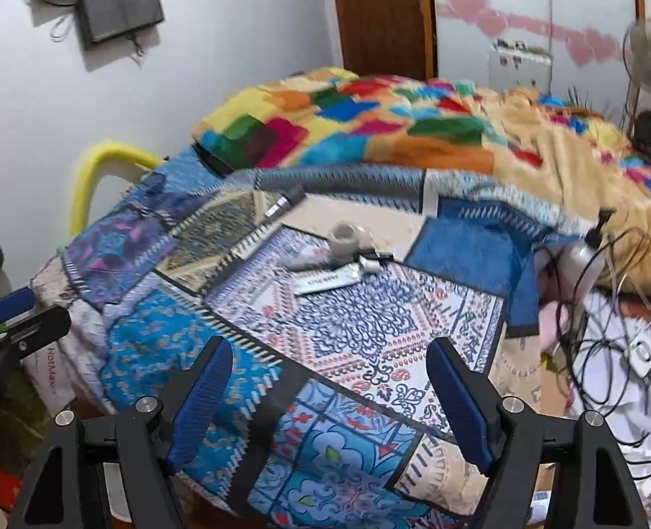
> In this picture, how far from the camera is the tape roll seen at column 344, row 238?
37.2 centimetres
> In this picture, how far from the camera is point column 176, row 210?
51.8 centimetres
> In this picture, how far from the camera is point column 483, row 26?
127.7 centimetres
> In this picture, how far from the camera is point column 429, row 468?
20.1 centimetres
> In this picture, how far from the camera is point column 378, row 263?
35.6 centimetres
> In this picture, how far from the camera is point column 181, row 172?
74.0 centimetres
